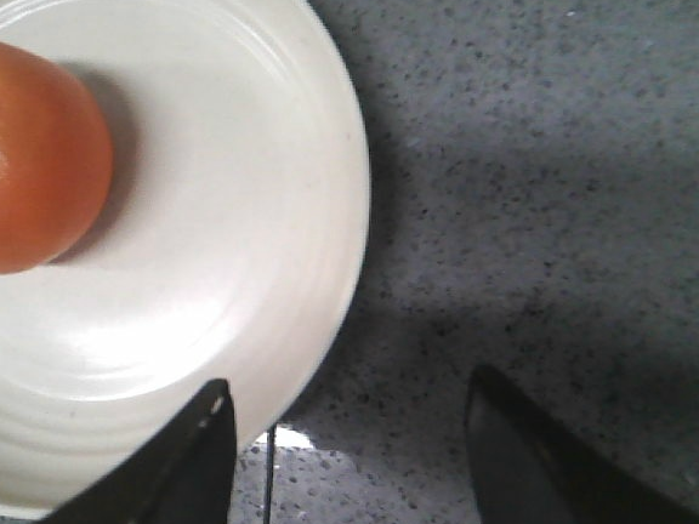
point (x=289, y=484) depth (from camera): 20.4 cm
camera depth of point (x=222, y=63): 21.5 cm
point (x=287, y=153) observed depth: 21.0 cm
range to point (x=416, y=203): 20.9 cm
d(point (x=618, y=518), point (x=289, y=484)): 15.3 cm
